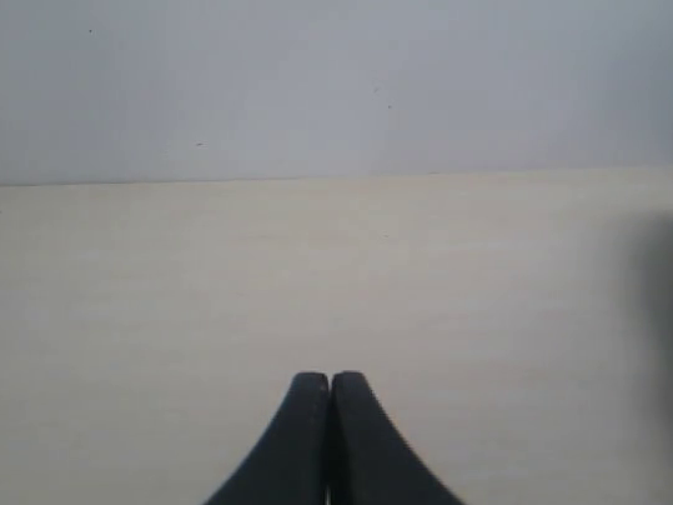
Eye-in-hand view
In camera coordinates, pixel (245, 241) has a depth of 0.572 meters.
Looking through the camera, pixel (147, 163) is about 0.688 meters away.
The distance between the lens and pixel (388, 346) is 0.437 meters.
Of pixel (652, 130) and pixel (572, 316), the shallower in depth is pixel (572, 316).
